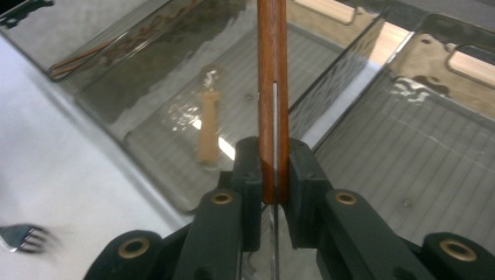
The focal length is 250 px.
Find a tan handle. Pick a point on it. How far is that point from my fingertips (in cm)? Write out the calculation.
Where the fingertips would meet: pixel (267, 159), depth ≈ 11.2 cm
Tan handle: pixel (208, 151), depth ≈ 25.2 cm
Ahead = object depth - fingertip depth = 25.2 - 11.2 = 14.0 cm
Right of the fingertips ≈ -4.7 cm
Down from the fingertips ≈ 0.2 cm
Distance = sqrt(ahead^2 + right^2 + down^2) = sqrt(14.0^2 + (-4.7)^2 + 0.2^2) = 14.8 cm
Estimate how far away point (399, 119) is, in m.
0.26
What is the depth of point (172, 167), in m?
0.26
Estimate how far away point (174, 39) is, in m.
0.27
